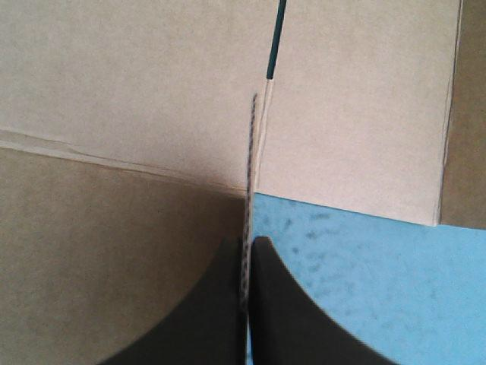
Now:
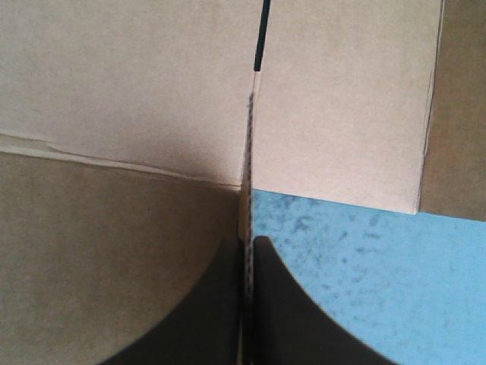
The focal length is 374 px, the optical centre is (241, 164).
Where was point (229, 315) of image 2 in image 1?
on the gripper
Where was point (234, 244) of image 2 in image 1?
on the gripper
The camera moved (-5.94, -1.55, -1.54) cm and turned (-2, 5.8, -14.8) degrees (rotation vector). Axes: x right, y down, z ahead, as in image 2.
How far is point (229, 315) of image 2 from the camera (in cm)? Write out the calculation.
In image 1: it moves with the camera, so can't triangulate
Depth by eye ~ 7.5 cm
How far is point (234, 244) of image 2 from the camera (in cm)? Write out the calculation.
In image 1: it moves with the camera, so can't triangulate
Depth by eye ~ 11.2 cm
